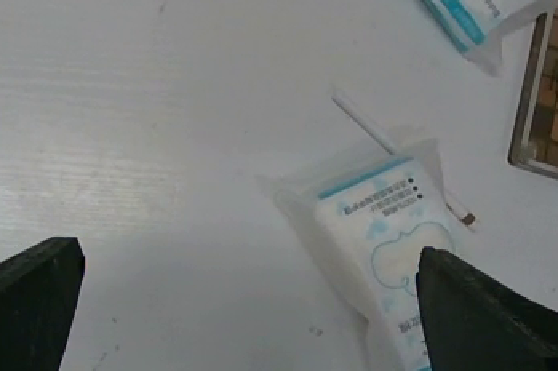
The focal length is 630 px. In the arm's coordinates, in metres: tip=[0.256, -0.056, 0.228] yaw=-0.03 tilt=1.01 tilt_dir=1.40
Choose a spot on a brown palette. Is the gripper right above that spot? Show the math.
Brown palette: at (555, 117)
Where the gripper would land: (176, 257)
Gap right in the picture ≈ 0.246 m
Gap up in the picture ≈ 0.094 m
Picture right, in the arm's axes = (cos(yaw), sin(yaw)) = (cos(-0.03), sin(-0.03)) = (1.000, -0.030)
Picture up, in the arm's axes = (-sin(yaw), cos(yaw)) = (0.030, 1.000)
Move = gap right · picture right + gap up · picture up = 0.246 · (1.000, -0.030) + 0.094 · (0.030, 1.000) = (0.249, 0.087) m
New position = tip + move = (0.256, -0.056) + (0.249, 0.087) = (0.505, 0.031) m
Distance to move = √(0.249² + 0.087²) = 0.264 m
Lined up (within 0.02 m)? 0.264 ≥ 0.02, so no
